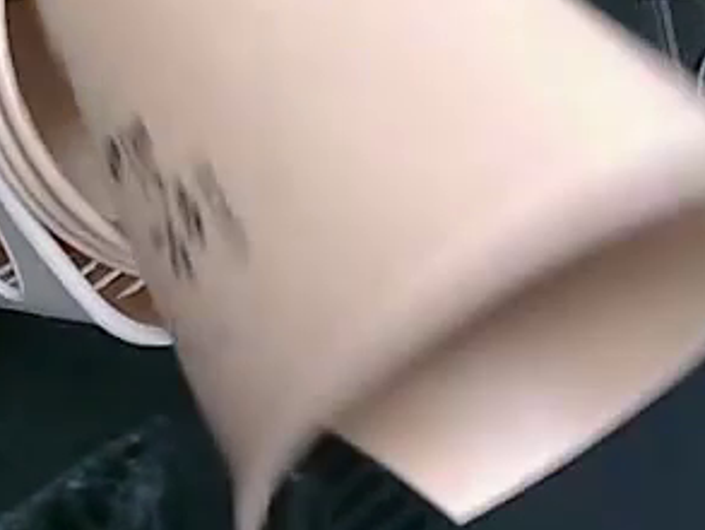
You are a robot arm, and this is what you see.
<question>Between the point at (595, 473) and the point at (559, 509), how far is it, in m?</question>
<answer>0.031</answer>
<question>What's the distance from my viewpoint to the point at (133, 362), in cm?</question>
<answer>34.9</answer>
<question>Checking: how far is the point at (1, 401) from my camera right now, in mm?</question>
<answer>321</answer>
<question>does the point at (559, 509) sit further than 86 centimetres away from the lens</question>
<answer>nope</answer>
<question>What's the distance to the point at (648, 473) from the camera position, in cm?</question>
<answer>55.0</answer>
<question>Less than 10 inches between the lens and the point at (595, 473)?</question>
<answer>nope</answer>
